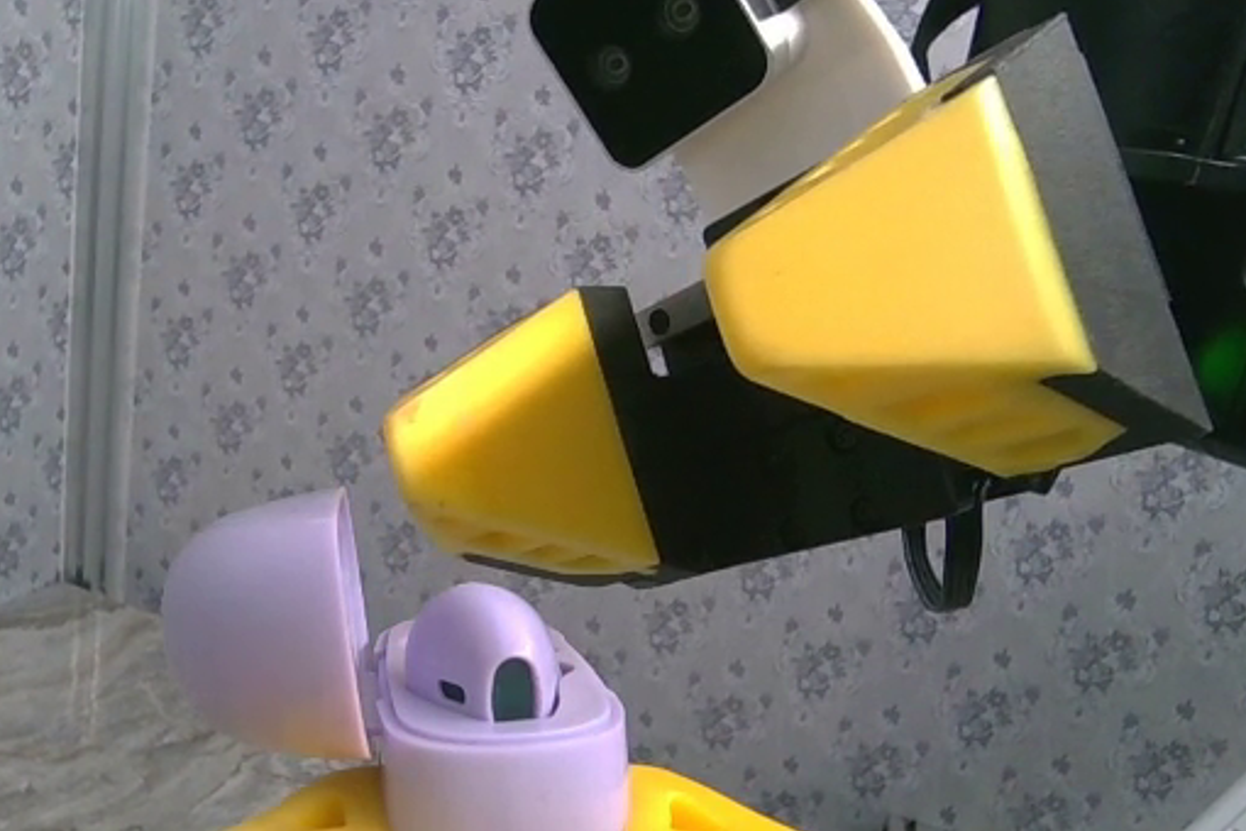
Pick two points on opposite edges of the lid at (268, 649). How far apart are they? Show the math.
Actual size ≈ 2.0 cm
Endpoints: (249, 510), (282, 752)
Size in pixels = sqrt((282 - 249)^2 + (752 - 510)^2) = 244 px
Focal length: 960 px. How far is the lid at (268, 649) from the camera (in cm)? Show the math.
Depth = focal length * actual size / size in pixels = 960 * 2.0 / 244 = 7.9 cm
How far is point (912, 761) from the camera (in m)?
0.710
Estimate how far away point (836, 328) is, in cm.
10.6
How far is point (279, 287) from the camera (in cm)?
79.7
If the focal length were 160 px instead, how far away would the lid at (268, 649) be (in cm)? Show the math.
Depth = focal length * actual size / size in pixels = 160 * 2.0 / 244 = 1.3 cm
